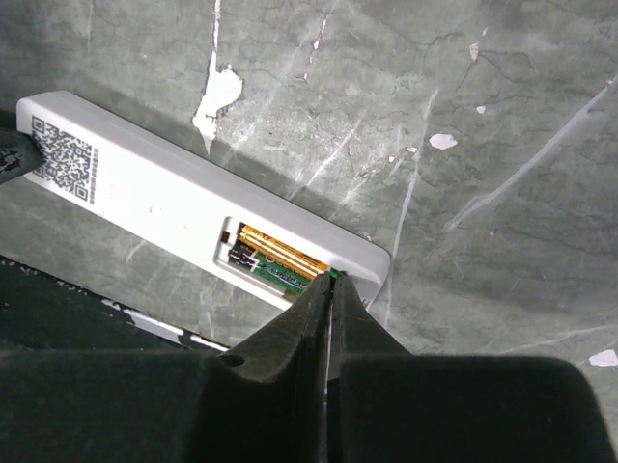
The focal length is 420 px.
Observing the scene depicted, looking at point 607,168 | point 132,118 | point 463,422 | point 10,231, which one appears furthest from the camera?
point 10,231

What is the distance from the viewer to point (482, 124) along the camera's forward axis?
5.06 inches

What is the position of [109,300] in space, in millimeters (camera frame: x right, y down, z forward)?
(-106, 37, 233)

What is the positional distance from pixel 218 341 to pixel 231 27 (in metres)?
0.15

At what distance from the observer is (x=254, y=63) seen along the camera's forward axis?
14.5 centimetres

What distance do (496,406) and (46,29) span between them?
0.655 ft

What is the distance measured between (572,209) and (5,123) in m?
0.21

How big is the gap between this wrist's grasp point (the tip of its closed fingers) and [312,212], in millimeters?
30

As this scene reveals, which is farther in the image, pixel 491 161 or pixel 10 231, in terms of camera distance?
pixel 10 231

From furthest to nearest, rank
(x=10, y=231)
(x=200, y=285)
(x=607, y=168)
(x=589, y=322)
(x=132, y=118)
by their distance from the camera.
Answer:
(x=10, y=231)
(x=200, y=285)
(x=132, y=118)
(x=589, y=322)
(x=607, y=168)

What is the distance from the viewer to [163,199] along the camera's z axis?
0.520 feet

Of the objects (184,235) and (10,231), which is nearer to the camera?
(184,235)

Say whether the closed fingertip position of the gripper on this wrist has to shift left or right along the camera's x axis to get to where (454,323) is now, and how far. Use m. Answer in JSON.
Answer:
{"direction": "right", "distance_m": 0.051}

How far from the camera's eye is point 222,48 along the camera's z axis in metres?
0.15

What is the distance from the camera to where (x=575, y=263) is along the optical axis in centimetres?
13.8

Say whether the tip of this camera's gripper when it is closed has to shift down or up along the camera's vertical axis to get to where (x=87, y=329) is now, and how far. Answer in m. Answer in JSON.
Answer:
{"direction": "down", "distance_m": 0.038}

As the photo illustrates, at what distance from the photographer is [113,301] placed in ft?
0.76

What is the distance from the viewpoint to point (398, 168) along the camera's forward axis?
0.475 feet

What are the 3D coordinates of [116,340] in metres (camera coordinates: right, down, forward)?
(-0.108, 0.061, 0.247)

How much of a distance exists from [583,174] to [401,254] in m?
0.07

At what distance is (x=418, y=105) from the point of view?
13.3 centimetres

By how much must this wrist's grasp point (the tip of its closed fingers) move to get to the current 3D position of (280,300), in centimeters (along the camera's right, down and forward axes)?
(-1.9, 0.9, 1.6)

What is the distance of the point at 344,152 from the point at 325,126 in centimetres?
1.1

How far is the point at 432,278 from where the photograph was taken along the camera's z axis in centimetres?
16.0

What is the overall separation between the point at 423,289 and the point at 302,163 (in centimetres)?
6.9

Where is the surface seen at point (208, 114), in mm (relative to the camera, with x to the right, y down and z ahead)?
(-37, -44, 160)

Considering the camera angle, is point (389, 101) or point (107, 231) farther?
point (107, 231)
